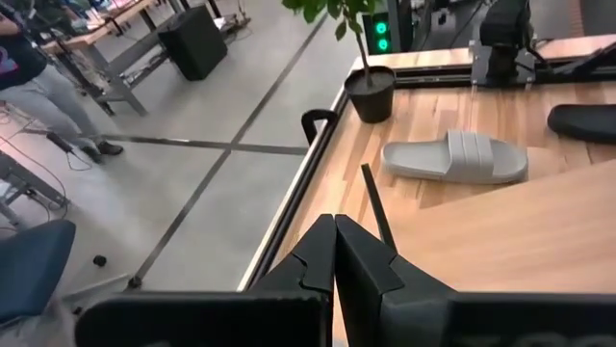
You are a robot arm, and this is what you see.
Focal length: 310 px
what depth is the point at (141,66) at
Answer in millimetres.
3581 mm.

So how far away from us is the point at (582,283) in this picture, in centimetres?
37.8 cm.

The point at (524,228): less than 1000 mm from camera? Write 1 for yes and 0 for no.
1

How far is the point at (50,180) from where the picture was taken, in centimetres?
300.9 cm.

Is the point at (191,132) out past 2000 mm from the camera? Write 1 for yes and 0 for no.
1

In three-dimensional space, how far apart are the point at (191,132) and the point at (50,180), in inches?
60.0 in.

